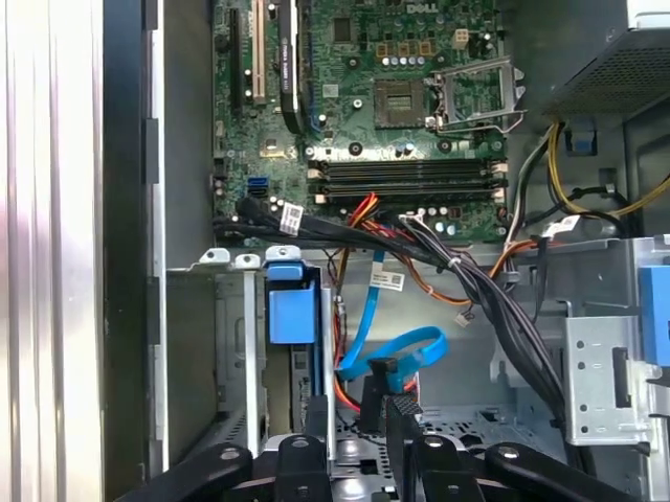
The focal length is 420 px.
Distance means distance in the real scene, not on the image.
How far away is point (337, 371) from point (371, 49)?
10.53 inches

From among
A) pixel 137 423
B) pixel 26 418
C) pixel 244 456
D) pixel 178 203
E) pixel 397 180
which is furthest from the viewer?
pixel 26 418

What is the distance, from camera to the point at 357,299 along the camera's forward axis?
35.7cm

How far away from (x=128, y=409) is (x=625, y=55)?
12.60 inches

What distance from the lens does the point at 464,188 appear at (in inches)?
13.30

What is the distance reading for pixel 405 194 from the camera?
329 millimetres

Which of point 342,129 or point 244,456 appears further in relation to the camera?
point 342,129

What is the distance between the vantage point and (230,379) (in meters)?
0.355

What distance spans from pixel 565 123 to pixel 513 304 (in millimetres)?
171

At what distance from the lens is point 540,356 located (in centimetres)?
24.0

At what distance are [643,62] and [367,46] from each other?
0.657 feet

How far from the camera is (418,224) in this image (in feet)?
1.006

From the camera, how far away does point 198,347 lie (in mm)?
307

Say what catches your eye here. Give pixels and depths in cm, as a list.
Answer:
- motherboard [398, 95]: 35.1 cm
- disk [290, 309]: 20.5 cm

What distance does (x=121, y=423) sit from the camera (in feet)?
0.614

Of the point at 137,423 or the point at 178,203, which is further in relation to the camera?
the point at 178,203

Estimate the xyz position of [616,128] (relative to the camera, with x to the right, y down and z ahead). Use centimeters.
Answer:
(24.5, -11.0, 35.5)

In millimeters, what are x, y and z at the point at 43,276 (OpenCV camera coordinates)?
(-260, 19, 369)
